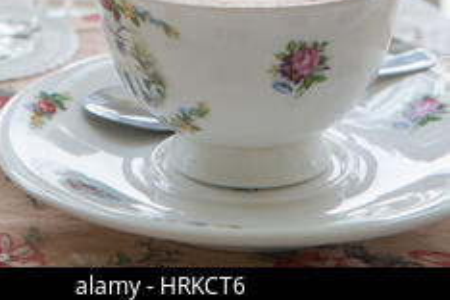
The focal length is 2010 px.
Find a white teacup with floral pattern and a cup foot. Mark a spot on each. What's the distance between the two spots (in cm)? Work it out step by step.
White teacup with floral pattern: at (249, 66), depth ≈ 57.2 cm
Cup foot: at (249, 162), depth ≈ 59.3 cm
Gap in the image plane ≈ 3.0 cm
Depth gap = 59.3 - 57.2 = 2.1 cm
Straight-line distance = √(gap in the image plane² + depth gap²) = √(3.0² + 2.1²) = 3.7 cm
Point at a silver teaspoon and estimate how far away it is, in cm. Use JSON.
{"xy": [141, 120], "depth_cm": 63.4}
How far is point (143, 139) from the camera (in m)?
0.626
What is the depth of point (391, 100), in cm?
64.3
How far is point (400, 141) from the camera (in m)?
0.618
